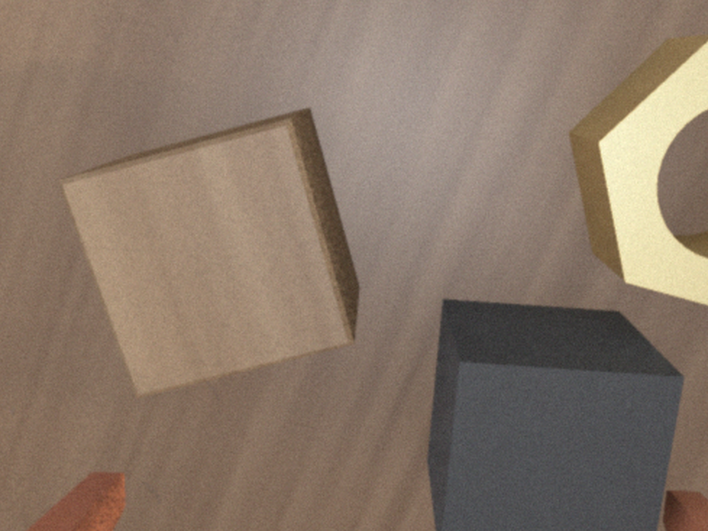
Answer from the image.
Operator: Is the point at [566, 119] farther from the camera than the cube at [217, 252], or is it the other way around? Answer in a sentence.
Robot: Of the pair the point at [566, 119] and the cube at [217, 252], the one farther out is the point at [566, 119].
Operator: Is the point at [437, 155] more in the foreground than the block at [549, 437]?
Robot: No.
Operator: What's the z-distance of the point at [325, 106] from the camera? Answer in a sentence.
Robot: Measured from the camera, the point at [325, 106] is 13.9 centimetres away.
Operator: Find the real distance, not the image one, between the cube at [217, 252] and the block at [549, 437]. Answer in a sentence.
Robot: Between the cube at [217, 252] and the block at [549, 437], the distance is 5.5 centimetres.
Operator: Guess how far the point at [495, 151] is from the lens. Answer in a sentence.
Robot: The camera is separated from the point at [495, 151] by 14.0 centimetres.
Operator: Calculate the distance from the point at [510, 256] to the point at [368, 16]. Answer in a sentence.
Robot: Taking depth into account, the point at [510, 256] and the point at [368, 16] are 4.8 centimetres apart.
Operator: Report the depth value at the point at [368, 16]. Answer in a sentence.
Robot: From where the picture was taken, the point at [368, 16] is about 13.5 centimetres away.
Operator: The point at [510, 256] — depth? Answer in a sentence.
Robot: Looking through the camera, the point at [510, 256] is about 14.4 centimetres away.
